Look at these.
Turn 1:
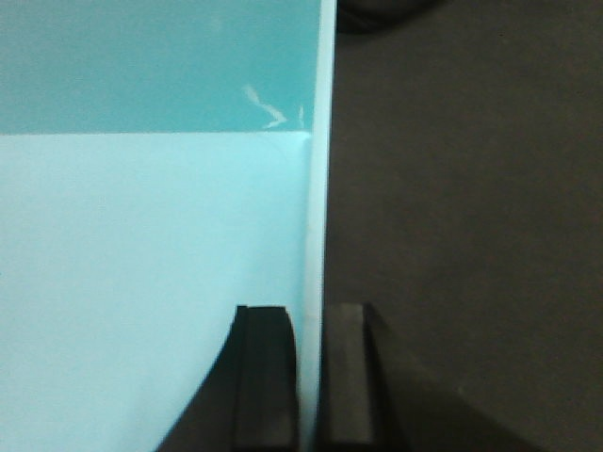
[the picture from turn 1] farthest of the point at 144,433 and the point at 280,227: The point at 280,227.
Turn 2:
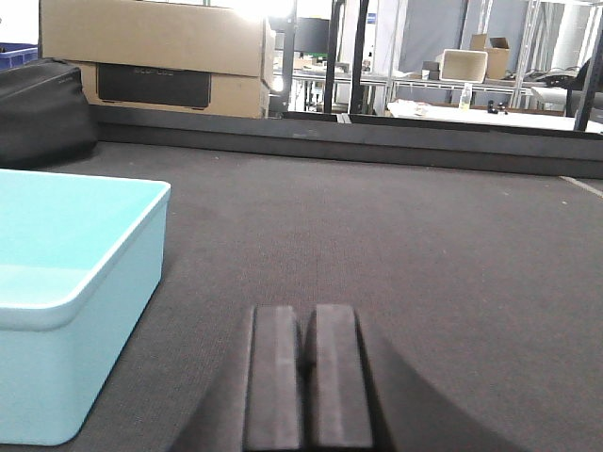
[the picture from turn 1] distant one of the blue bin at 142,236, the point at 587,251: The point at 587,251.
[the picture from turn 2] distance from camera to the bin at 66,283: 17.4 inches.
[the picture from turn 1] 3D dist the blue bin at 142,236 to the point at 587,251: 17.4 inches.
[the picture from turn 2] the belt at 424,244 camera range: 23.8 inches.
